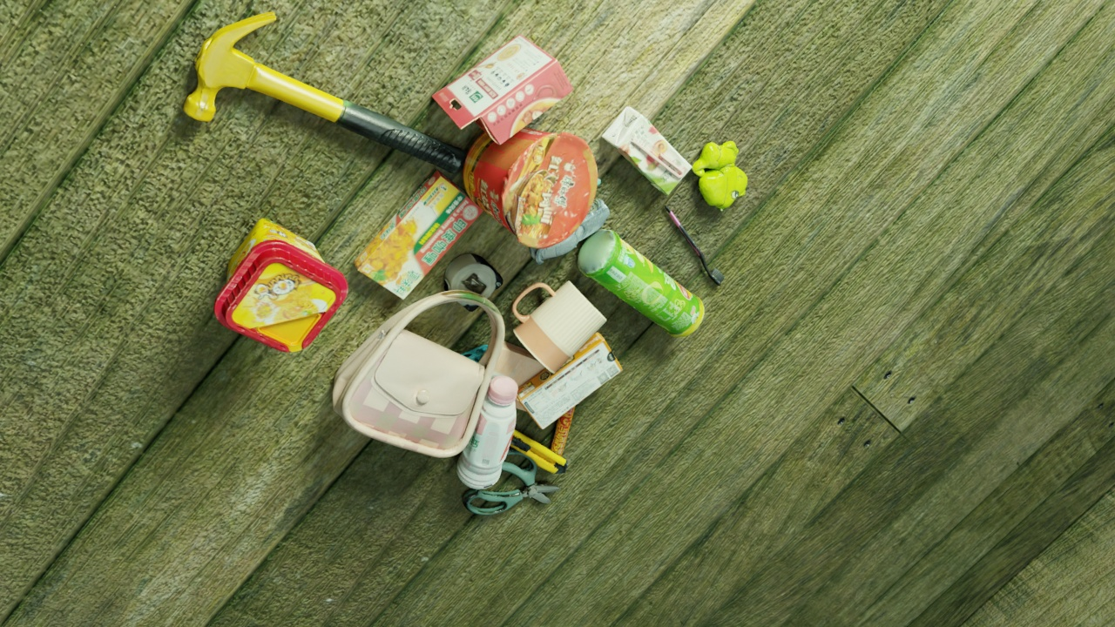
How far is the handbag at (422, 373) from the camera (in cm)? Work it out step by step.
Opposite edges: (459, 289), (404, 449)
Real size across the view ≈ 22.4 cm
Size in pixels = √((459 − 404)² + (449 − 289)²) = 169 px
Focal length ≈ 800 px
Depth = focal length × real size / size in pixels = 800 × 22.4 / 169 = 106.0 cm
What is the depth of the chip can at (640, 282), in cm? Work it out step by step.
Opposite edges: (584, 240), (697, 328)
Real size across the view ≈ 20.4 cm
Size in pixels = √((697 − 584)² + (328 − 240)²) = 143 px
Depth = focal length × real size / size in pixels = 800 × 20.4 / 143 = 114.1 cm
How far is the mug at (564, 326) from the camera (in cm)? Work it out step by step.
Opposite edges: (523, 290), (581, 347)
Real size across the view ≈ 11.3 cm
Size in pixels = √((581 − 523)² + (347 − 290)²) = 81 px
Depth = focal length × real size / size in pixels = 800 × 11.3 / 81 = 111.6 cm
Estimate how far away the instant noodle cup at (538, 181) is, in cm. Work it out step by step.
Opposite edges: (463, 183), (598, 183)
Real size across the view ≈ 16.0 cm
Size in pixels = 598 − 463 = 135 px
Depth = focal length × real size / size in pixels = 800 × 16.0 / 135 = 94.8 cm
